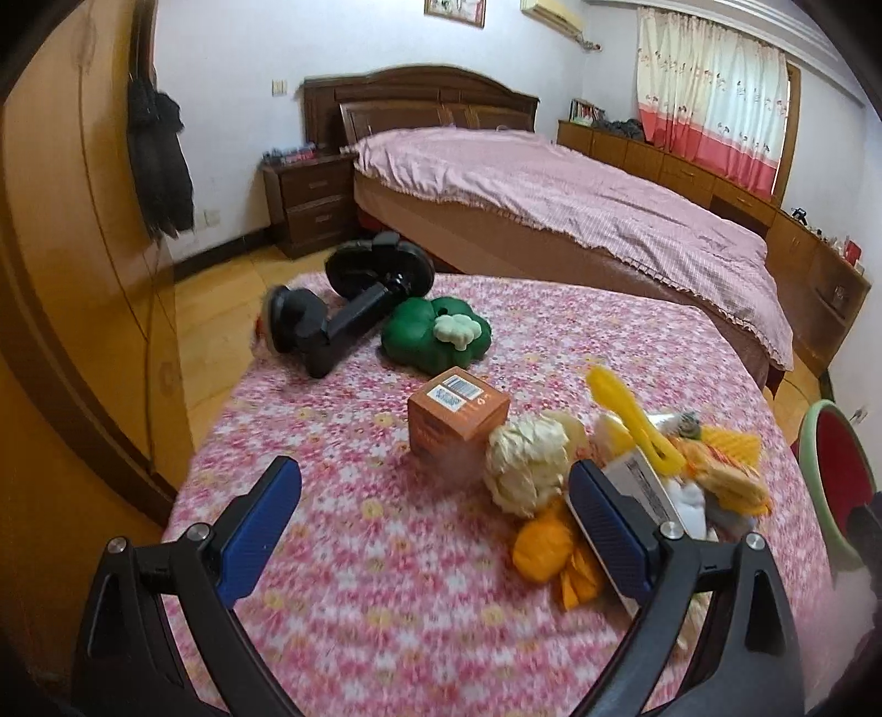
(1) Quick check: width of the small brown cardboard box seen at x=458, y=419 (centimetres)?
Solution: 5.9 cm.
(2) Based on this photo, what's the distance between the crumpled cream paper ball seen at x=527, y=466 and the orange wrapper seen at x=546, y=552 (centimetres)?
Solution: 4.8 cm.
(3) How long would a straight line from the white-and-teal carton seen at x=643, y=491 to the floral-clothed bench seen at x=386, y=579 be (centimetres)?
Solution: 14.4 cm.
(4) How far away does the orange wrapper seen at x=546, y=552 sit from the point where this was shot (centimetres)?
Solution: 14.9 cm.
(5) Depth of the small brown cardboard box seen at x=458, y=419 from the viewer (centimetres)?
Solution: 17.7 cm.
